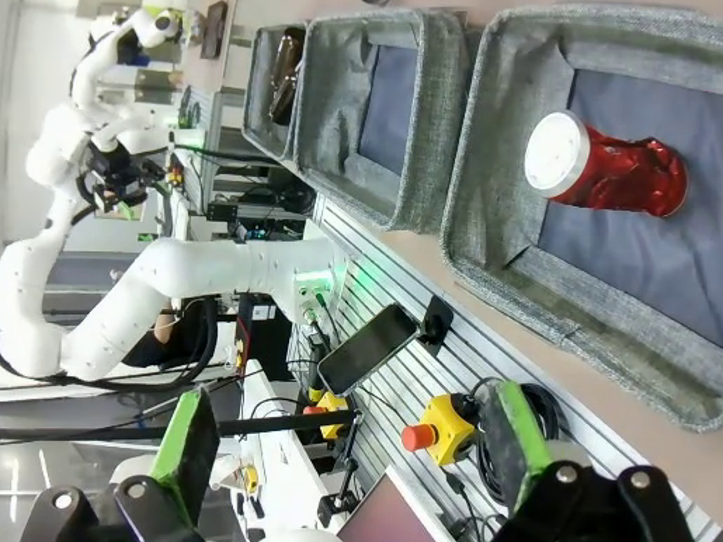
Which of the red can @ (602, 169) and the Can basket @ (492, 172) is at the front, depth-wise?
The red can.

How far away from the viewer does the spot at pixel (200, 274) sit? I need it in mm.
988 millimetres.

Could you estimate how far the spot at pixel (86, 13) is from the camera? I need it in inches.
166.4 inches.

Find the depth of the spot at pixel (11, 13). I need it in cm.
373.1 centimetres.

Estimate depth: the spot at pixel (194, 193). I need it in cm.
260.5 centimetres.

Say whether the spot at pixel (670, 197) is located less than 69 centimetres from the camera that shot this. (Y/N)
Y.

